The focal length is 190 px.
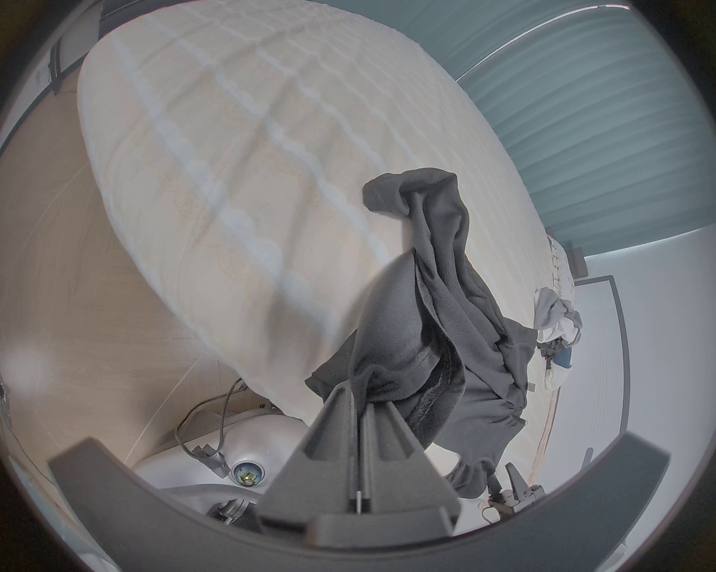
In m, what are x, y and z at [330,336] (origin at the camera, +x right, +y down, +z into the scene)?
(-0.018, 0.036, 0.132)

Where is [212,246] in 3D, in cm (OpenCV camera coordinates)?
(-9.1, -2.4, 10.4)

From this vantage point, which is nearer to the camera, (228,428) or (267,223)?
(267,223)

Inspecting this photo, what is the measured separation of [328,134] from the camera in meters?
0.157

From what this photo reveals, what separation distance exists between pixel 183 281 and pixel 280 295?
0.216ft

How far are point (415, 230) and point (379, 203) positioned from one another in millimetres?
40

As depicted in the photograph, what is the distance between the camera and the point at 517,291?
0.356 metres

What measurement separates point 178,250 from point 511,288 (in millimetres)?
499

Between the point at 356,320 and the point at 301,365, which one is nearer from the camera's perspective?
the point at 301,365

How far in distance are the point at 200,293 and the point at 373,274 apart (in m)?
0.126

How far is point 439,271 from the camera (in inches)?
6.39

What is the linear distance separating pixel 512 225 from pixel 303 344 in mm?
597

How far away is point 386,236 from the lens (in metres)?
0.173

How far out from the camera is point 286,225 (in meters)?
0.127

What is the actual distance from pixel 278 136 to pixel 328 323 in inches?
6.24

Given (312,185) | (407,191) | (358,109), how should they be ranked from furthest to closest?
1. (358,109)
2. (407,191)
3. (312,185)

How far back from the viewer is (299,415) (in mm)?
126

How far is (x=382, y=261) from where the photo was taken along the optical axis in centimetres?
16.5

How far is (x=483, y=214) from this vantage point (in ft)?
1.022

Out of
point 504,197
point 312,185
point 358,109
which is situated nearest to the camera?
point 312,185

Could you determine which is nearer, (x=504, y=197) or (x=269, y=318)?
(x=269, y=318)

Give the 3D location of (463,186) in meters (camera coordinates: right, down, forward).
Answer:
(0.182, -0.169, 0.283)

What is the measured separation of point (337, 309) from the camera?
13.7 centimetres
